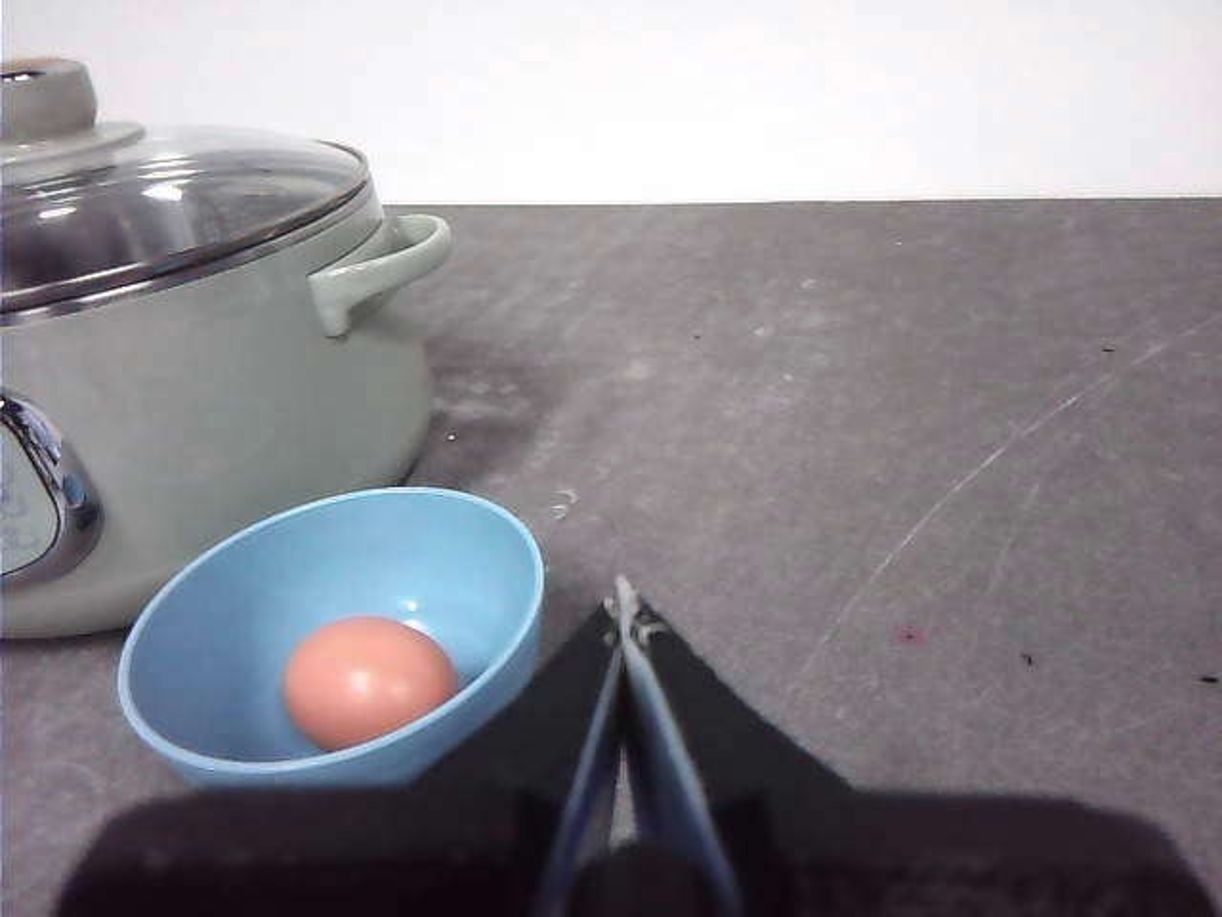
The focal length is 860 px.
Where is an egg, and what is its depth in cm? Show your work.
Pixel: (373, 681)
Edges: (288, 713), (435, 640)
Size in the image = √((435 - 288)² + (713 - 640)²) = 164 px
Real size ≈ 4.8 cm
Distance = focal length · real size / size in the image = 860 · 4.8 / 164 = 25.2 cm
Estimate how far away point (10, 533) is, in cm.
27.5
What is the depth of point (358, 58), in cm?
78.4
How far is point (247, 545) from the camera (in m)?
0.29
